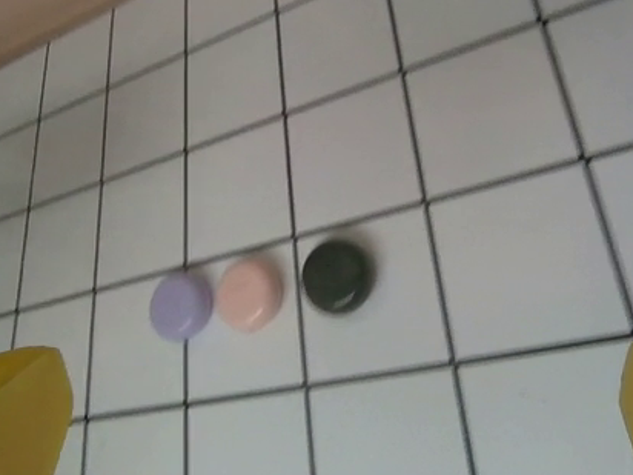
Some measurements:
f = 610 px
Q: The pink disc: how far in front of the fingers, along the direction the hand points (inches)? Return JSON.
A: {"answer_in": 10.2}
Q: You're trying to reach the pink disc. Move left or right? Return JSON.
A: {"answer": "left"}
